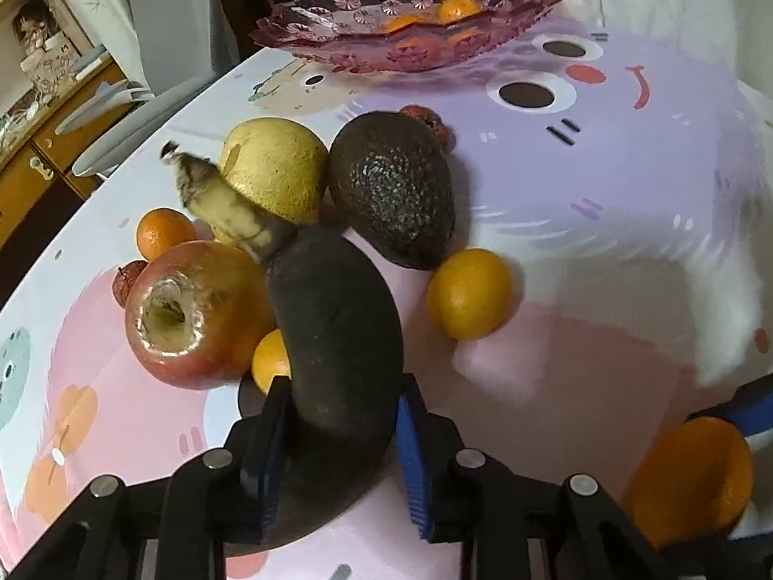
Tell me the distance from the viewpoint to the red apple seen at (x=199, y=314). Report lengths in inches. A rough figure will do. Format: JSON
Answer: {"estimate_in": 5}
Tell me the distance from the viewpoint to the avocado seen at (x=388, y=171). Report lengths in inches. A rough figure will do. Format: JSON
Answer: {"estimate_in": 6}
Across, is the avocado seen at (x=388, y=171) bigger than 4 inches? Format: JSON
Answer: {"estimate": false}
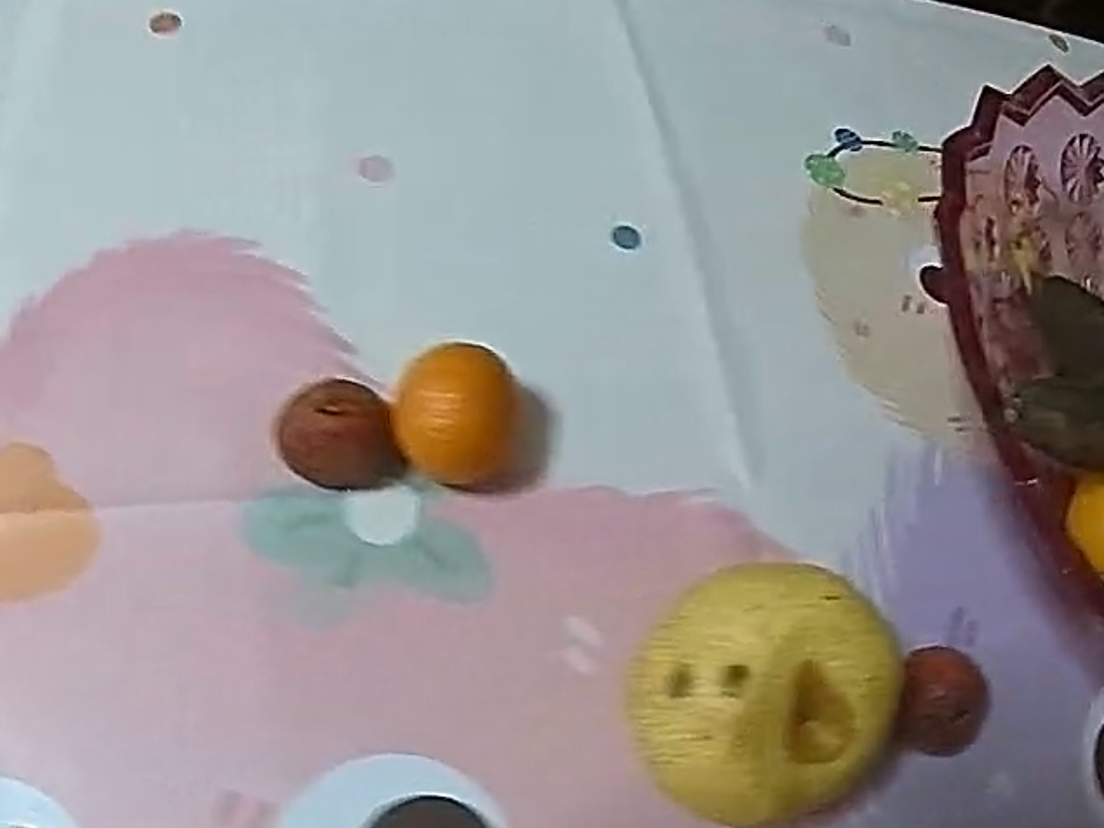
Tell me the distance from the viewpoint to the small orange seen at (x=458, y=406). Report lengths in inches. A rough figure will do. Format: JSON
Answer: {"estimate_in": 11}
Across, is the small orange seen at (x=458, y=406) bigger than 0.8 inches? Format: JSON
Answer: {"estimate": true}
